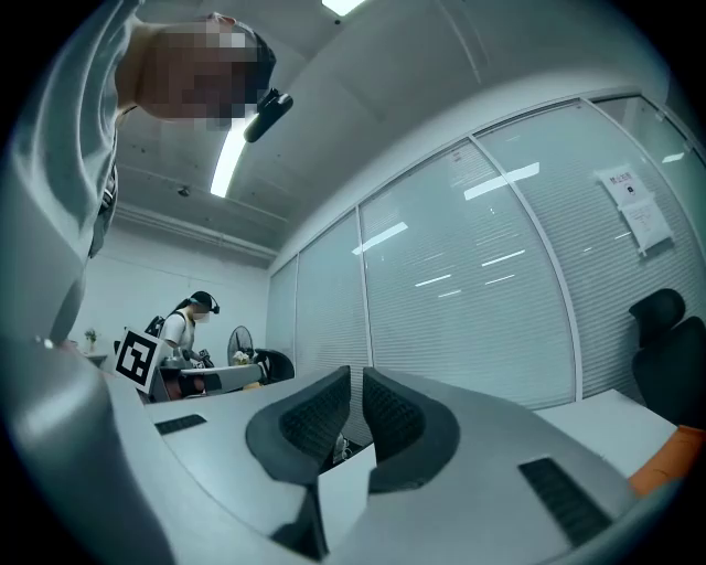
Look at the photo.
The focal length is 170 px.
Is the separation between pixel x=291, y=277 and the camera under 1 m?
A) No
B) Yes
A
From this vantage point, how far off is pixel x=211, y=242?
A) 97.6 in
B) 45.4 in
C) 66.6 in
A
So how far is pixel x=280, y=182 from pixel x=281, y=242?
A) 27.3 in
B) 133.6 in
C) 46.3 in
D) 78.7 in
C
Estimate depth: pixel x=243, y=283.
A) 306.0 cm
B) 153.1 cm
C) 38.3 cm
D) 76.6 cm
A
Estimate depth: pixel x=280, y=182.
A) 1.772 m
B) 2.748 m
B
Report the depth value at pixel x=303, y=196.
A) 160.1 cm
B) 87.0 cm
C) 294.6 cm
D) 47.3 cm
C
